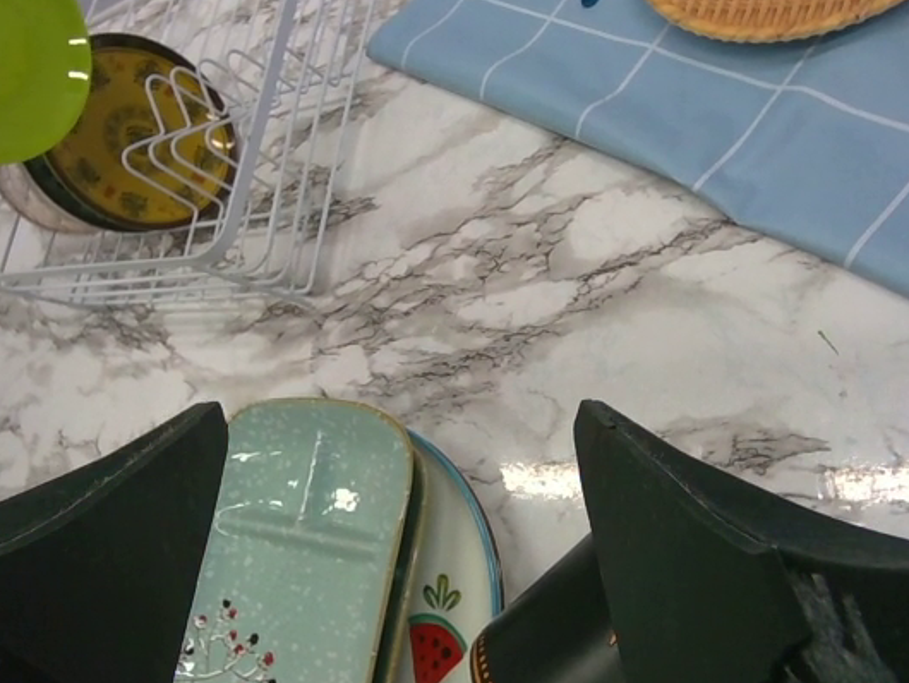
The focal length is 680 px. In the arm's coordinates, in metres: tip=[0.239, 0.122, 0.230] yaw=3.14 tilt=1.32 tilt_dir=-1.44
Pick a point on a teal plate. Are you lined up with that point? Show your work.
Teal plate: at (295, 572)
Where the gripper would land if lowered vertically: (633, 528)
Gap right in the image ≈ -0.166 m
Gap up in the image ≈ -0.014 m
Image right, in the arm's axes = (cos(yaw), sin(yaw)) = (cos(3.14), sin(3.14)) = (-1.000, 0.002)
Image up, in the arm's axes = (-sin(yaw), cos(yaw)) = (-0.002, -1.000)
Move = gap right × image right + gap up × image up = -0.166 × (-1.000, 0.002) + (-0.014) × (-0.002, -1.000) = (0.166, 0.014) m
Target = tip + move = (0.239, 0.122) + (0.166, 0.014) = (0.405, 0.136) m
Distance to move = √(0.166² + 0.014²) = 0.167 m
Lined up (within 0.02 m)? 0.167 ≥ 0.02, so no
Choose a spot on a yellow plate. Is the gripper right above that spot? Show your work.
Yellow plate: at (83, 174)
Where the gripper would land if lowered vertically: (633, 528)
Gap right in the image ≈ -0.338 m
Gap up in the image ≈ 0.266 m
Image right, in the arm's axes = (cos(yaw), sin(yaw)) = (cos(3.14), sin(3.14)) = (-1.000, 0.002)
Image up, in the arm's axes = (-sin(yaw), cos(yaw)) = (-0.002, -1.000)
Move = gap right × image right + gap up × image up = -0.338 × (-1.000, 0.002) + 0.266 × (-0.002, -1.000) = (0.337, -0.267) m
Target = tip + move = (0.239, 0.122) + (0.337, -0.267) = (0.576, -0.145) m
Distance to move = √(0.337² + (-0.267)²) = 0.430 m
Lined up (within 0.02 m)? 0.430 ≥ 0.02, so no
